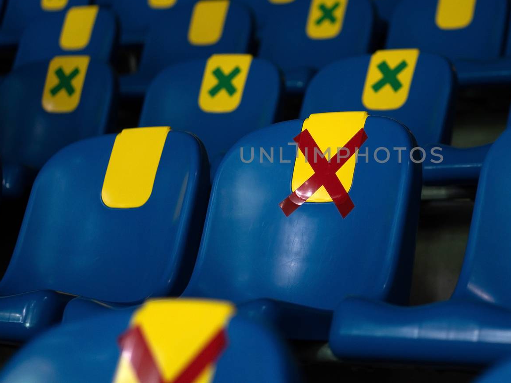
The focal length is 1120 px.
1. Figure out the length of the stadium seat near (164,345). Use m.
0.37
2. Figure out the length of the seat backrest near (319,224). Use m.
0.52
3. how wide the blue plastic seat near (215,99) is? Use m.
0.38
